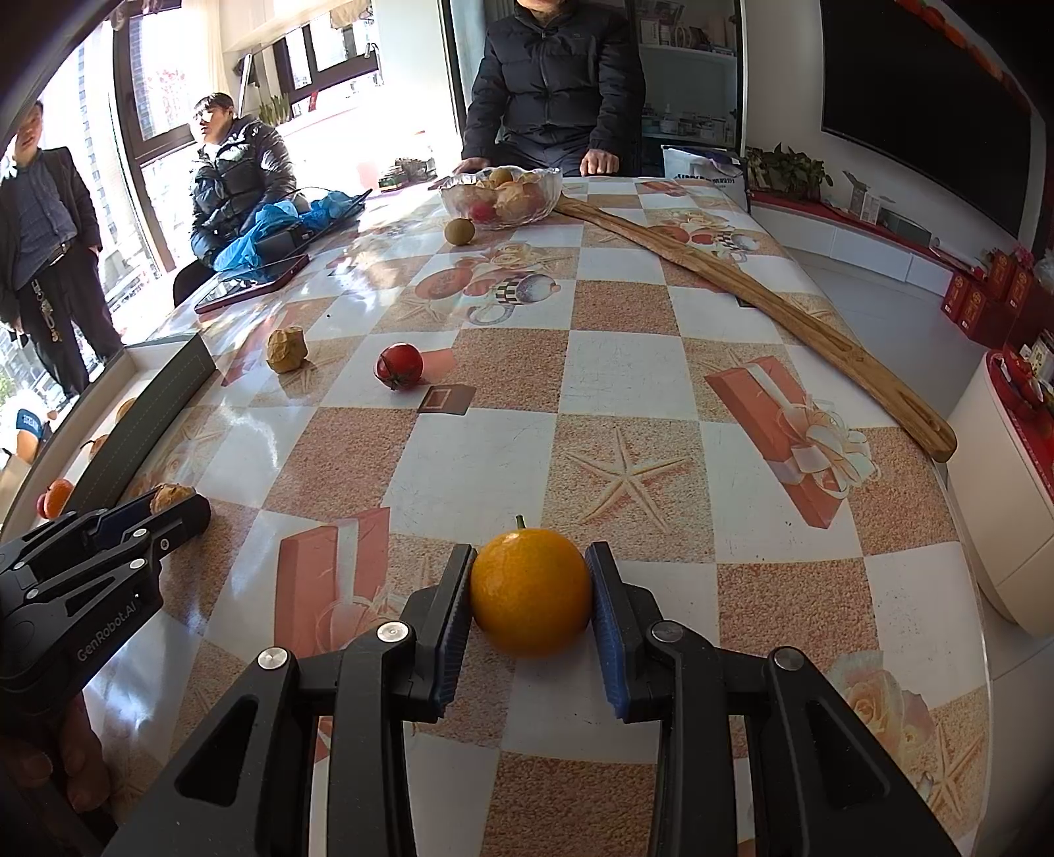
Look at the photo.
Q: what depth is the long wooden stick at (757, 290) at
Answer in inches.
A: approx. 8.6in
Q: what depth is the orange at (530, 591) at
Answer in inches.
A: approx. 3.7in
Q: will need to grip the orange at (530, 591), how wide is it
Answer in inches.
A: approx. 1.3in
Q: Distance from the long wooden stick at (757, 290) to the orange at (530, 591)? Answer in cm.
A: approx. 23.5cm
